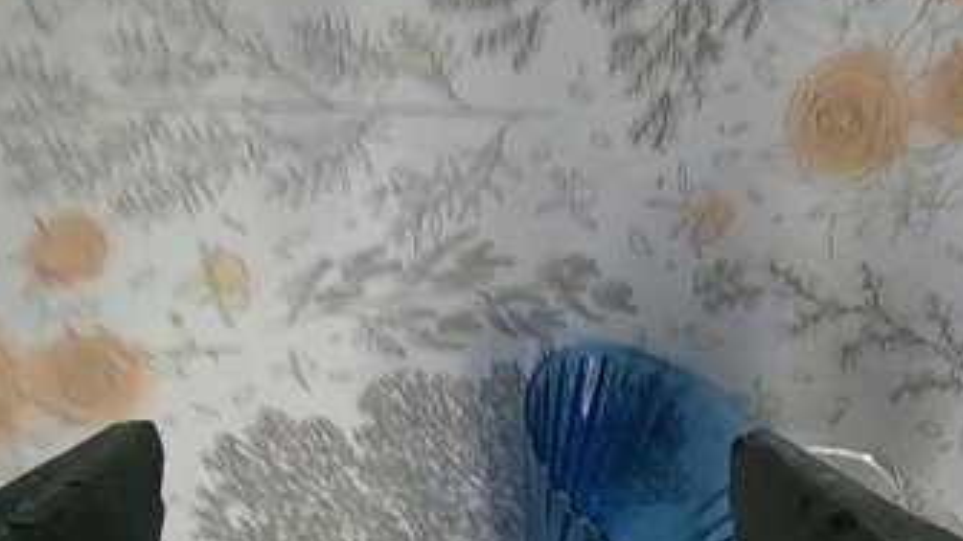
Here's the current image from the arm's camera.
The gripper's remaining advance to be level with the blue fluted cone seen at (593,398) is 12 cm.
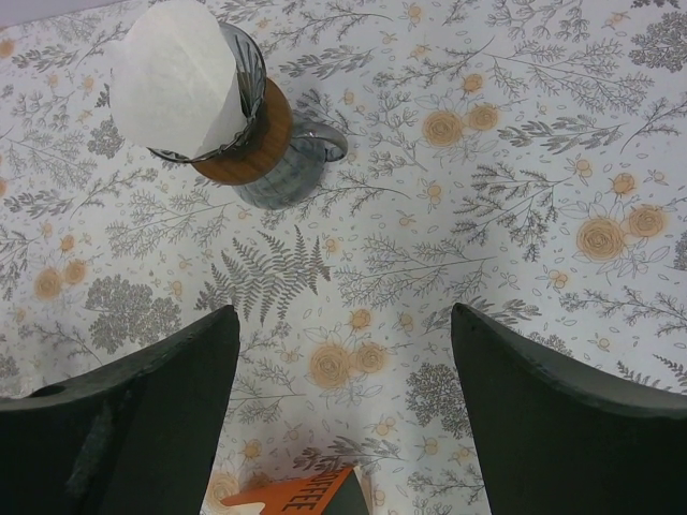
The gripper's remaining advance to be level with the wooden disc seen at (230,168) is 20 cm.
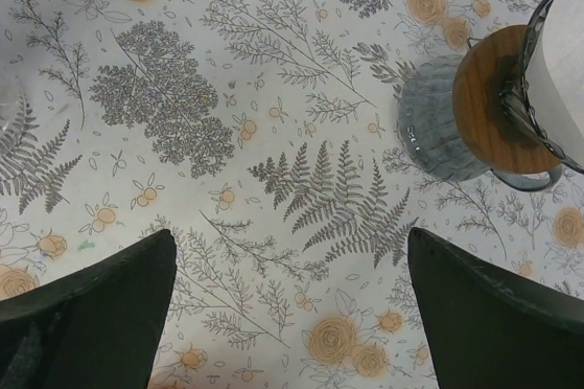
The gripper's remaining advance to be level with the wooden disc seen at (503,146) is 11 cm.
